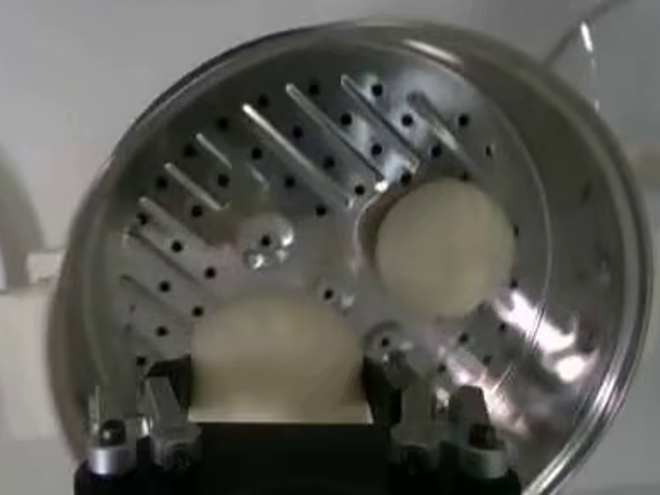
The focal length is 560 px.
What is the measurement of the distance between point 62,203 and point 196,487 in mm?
353

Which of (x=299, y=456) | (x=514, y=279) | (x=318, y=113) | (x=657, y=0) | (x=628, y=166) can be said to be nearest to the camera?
(x=299, y=456)

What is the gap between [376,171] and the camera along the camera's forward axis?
324 mm

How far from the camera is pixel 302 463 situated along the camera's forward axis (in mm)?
145

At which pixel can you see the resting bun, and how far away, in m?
(445, 248), 0.303 m

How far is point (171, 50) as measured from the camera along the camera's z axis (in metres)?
0.41

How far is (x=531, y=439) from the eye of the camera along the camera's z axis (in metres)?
0.35

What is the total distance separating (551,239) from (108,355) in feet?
0.91

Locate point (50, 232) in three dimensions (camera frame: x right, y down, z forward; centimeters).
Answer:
(-22.6, -1.1, 42.4)

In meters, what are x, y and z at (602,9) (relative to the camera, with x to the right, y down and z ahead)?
(0.220, -0.195, 0.486)

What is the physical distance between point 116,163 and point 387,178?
16.1 centimetres

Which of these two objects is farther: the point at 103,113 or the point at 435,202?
the point at 103,113

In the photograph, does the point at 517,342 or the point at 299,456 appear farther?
the point at 517,342

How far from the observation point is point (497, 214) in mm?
315

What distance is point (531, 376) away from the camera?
37.3 centimetres

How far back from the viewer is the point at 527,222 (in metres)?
0.36

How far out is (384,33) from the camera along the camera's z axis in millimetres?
239

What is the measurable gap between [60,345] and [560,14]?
0.46 meters
